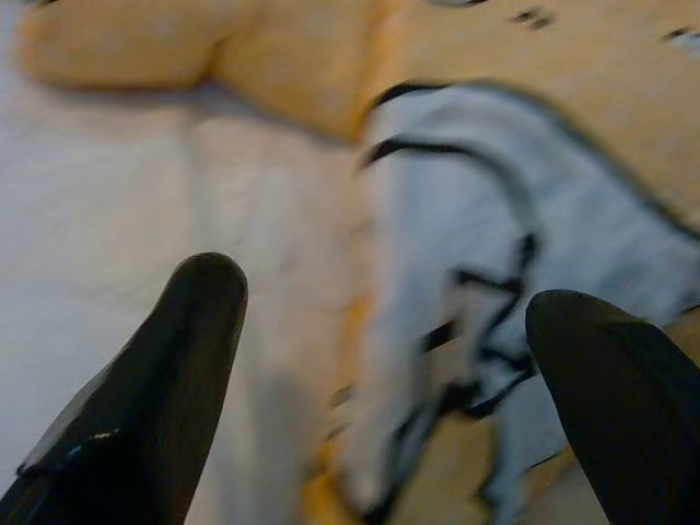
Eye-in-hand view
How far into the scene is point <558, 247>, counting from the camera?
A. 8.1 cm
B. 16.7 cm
B
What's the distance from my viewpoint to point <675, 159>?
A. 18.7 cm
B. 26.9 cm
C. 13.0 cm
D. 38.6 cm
A
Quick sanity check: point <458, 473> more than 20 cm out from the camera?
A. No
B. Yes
A
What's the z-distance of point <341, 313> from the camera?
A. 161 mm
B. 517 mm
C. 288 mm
A
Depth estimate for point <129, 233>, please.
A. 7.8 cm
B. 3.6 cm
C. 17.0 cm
C
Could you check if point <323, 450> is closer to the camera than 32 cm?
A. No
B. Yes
B
